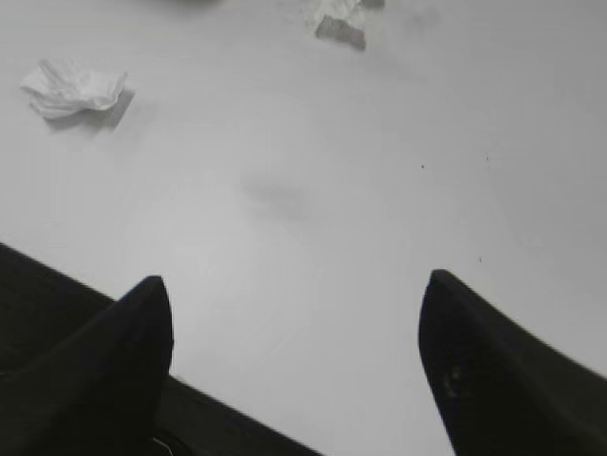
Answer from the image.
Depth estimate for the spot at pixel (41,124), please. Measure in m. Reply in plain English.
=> The spot at pixel (41,124) has a depth from the camera of 0.359 m.
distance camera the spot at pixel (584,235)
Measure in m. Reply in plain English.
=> The spot at pixel (584,235) lies at roughly 0.360 m from the camera.
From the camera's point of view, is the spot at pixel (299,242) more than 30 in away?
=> No.
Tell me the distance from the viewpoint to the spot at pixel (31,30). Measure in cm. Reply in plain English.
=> Looking through the camera, the spot at pixel (31,30) is about 39.2 cm away.
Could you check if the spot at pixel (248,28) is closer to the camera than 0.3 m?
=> No.
